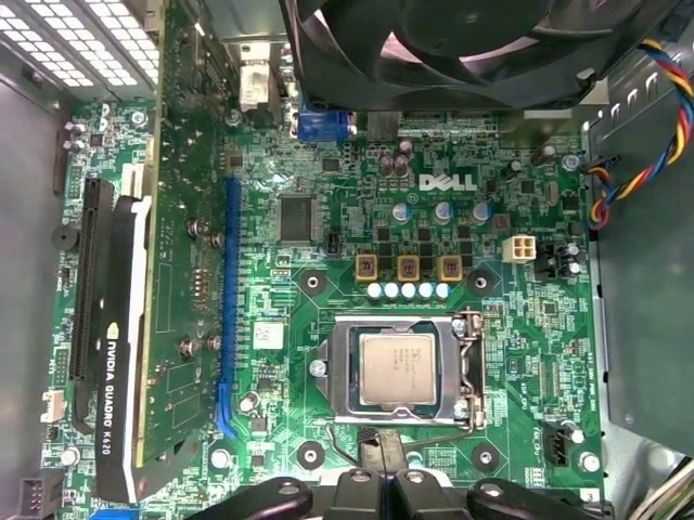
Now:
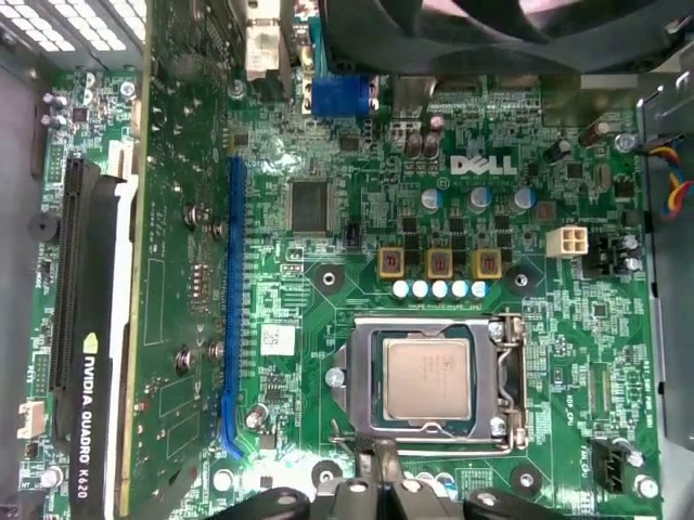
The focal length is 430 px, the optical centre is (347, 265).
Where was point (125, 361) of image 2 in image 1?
[140, 344]
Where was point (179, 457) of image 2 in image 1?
[182, 429]
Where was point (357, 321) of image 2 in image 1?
[337, 318]
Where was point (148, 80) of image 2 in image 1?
[159, 120]
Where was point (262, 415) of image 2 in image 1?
[254, 401]
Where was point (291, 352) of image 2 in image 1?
[280, 346]
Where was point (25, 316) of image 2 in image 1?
[47, 316]
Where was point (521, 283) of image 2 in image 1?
[480, 285]
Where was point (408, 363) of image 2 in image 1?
[381, 355]
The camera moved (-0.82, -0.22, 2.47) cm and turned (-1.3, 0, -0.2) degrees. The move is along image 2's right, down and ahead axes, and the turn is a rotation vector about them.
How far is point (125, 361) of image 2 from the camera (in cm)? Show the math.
In image 1: (140, 344)
Lens distortion: small
With the camera's turn undone = (140, 344) rotated by (1.3, 0, 0.2) degrees = (141, 333)
Shift in y = 333 - 361 = -28 px
Pixels from centre = 333 - 265 = 68 px
Depth = (focal length * move down - pixels from centre * move ahead) / shift = (430 * (-0.22) - 68 * 2.47) / (-28) = (-94.6 - 167.96) / (-28) = -262.56 / (-28) = 9.4 cm
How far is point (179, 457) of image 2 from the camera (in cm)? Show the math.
In image 1: (182, 429)
Lens distortion: small
With the camera's turn undone = (182, 429) rotated by (1.3, 0, 0.2) degrees = (183, 417)
Shift in y = 417 - 457 = -40 px
Pixels from centre = 417 - 265 = 152 px
Depth = (focal length * move down - pixels from centre * move ahead) / shift = (430 * (-0.22) - 152 * 2.47) / (-40) = (-94.6 - 375.44) / (-40) = -470.04 / (-40) = 11.8 cm
